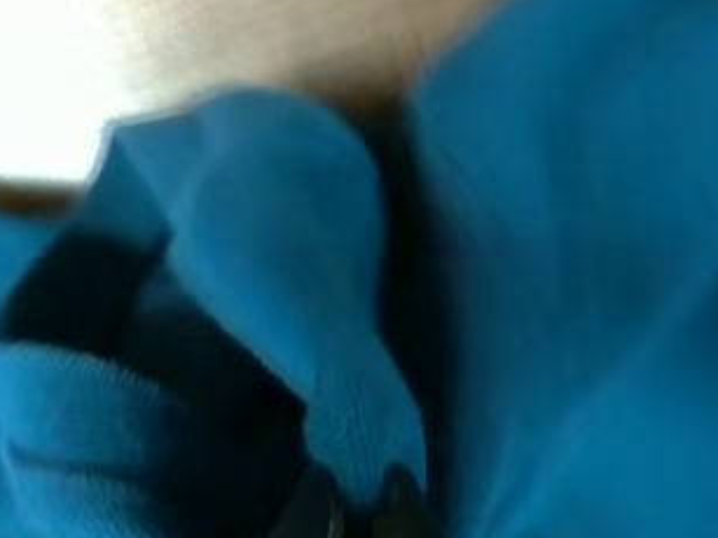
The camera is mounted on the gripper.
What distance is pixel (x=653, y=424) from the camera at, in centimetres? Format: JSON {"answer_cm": 23}
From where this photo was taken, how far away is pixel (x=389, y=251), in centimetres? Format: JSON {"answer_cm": 19}
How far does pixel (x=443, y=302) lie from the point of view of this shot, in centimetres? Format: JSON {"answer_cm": 20}
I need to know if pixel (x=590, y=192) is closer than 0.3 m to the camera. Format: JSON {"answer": true}
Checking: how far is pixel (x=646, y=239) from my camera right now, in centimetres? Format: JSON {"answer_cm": 21}
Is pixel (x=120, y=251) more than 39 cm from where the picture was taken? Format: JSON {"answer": false}
